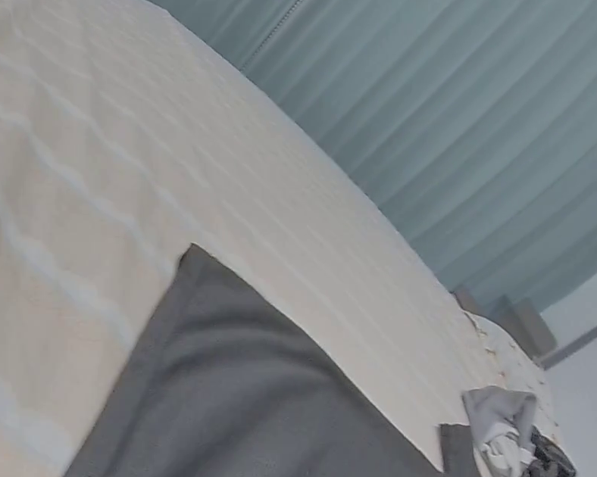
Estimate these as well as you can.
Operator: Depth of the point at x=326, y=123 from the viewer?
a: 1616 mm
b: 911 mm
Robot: a
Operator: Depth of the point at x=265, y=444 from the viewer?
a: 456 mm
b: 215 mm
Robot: b
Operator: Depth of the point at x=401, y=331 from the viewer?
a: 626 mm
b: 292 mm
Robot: a
